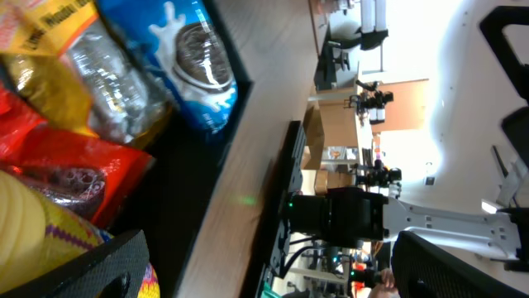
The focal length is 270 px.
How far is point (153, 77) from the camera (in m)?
0.15
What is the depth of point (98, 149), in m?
0.13
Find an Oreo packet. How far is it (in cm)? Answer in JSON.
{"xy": [164, 29], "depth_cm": 12.5}
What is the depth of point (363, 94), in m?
2.23
